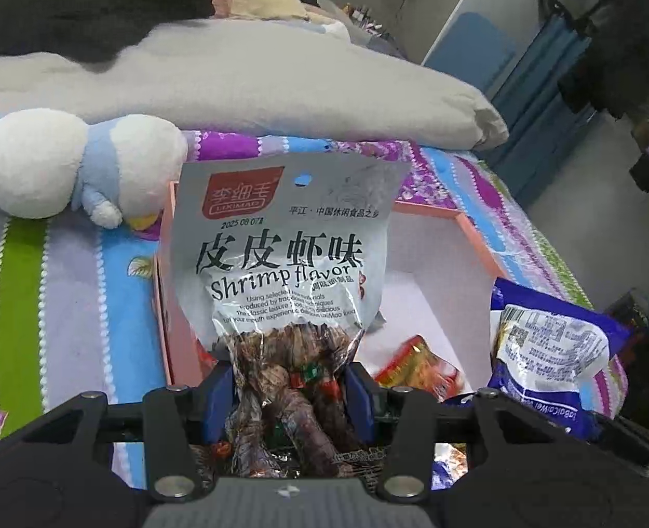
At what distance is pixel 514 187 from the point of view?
2.22 metres

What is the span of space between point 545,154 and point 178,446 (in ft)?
8.11

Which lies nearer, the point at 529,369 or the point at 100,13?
the point at 529,369

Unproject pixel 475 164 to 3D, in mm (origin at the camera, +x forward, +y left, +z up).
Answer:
(938, -396, 259)

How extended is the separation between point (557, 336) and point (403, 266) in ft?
0.94

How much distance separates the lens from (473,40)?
150.0 centimetres

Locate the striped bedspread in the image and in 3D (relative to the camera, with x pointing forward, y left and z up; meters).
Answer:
[31, 286], at (0.280, 0.264, -0.018)

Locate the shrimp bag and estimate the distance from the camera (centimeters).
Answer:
(286, 245), 16.7 centimeters

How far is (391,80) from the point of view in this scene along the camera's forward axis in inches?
32.08

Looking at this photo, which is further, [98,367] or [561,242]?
[561,242]

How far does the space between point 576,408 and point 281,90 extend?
0.58 m

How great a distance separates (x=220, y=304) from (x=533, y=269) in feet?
2.35

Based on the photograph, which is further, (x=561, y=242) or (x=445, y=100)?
(x=561, y=242)

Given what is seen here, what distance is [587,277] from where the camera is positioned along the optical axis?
1.98 meters

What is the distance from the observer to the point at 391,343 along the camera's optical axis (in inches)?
16.89

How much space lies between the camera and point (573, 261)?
6.747ft

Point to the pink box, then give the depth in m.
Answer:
(481, 245), 0.425 m

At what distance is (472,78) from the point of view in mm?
1547

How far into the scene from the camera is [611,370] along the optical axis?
0.64 meters

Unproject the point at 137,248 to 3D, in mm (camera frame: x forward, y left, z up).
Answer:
(359, 186, 17)
